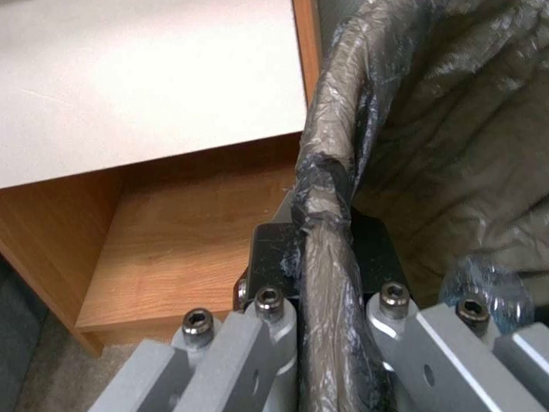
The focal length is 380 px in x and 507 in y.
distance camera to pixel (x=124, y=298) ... 55 centimeters
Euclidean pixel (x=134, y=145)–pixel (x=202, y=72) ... 9 centimeters
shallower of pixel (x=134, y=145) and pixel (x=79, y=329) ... pixel (x=134, y=145)
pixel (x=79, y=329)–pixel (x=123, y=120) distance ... 32 centimeters
